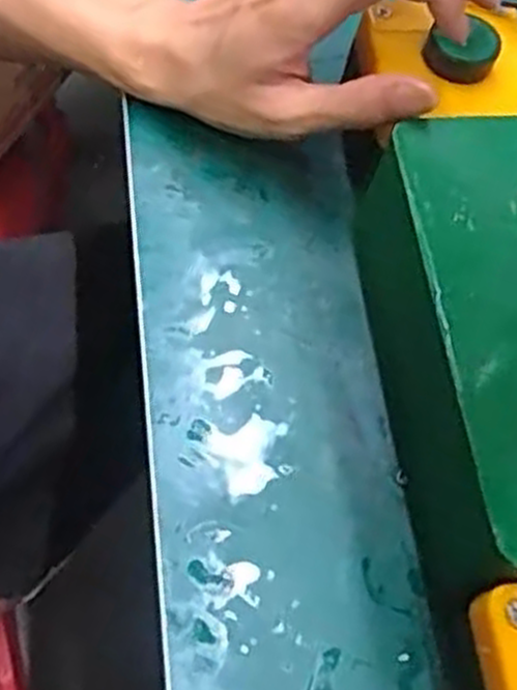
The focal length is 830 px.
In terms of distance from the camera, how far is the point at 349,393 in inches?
12.94

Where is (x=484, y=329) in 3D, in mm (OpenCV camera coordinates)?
(73, -7, 278)

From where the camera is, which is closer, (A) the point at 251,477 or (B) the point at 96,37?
(A) the point at 251,477

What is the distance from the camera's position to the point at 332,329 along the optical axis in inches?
13.38

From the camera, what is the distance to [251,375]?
327mm

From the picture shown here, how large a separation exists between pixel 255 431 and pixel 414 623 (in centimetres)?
8.2

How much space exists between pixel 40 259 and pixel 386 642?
371 millimetres

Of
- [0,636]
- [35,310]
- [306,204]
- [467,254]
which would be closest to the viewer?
[467,254]

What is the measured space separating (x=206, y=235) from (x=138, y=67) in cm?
8.0

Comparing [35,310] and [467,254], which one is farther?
[35,310]

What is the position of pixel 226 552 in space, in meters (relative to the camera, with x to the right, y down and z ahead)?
(-0.012, 0.070, 0.300)

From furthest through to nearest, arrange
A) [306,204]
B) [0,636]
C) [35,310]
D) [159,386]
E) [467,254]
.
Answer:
1. [0,636]
2. [35,310]
3. [306,204]
4. [159,386]
5. [467,254]

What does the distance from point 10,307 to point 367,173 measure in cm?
27.3

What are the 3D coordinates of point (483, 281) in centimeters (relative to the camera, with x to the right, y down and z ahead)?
(7.5, -2.3, 28.6)

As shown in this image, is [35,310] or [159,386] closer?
[159,386]

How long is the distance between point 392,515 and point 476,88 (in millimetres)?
170

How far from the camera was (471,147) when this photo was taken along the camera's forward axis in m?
0.305

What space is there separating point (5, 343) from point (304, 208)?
9.66 inches

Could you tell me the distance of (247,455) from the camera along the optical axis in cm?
31.4

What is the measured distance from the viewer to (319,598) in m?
0.297

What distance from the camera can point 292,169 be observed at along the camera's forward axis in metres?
0.373

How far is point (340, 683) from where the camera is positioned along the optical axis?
0.288 meters

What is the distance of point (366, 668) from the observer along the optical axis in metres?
0.290
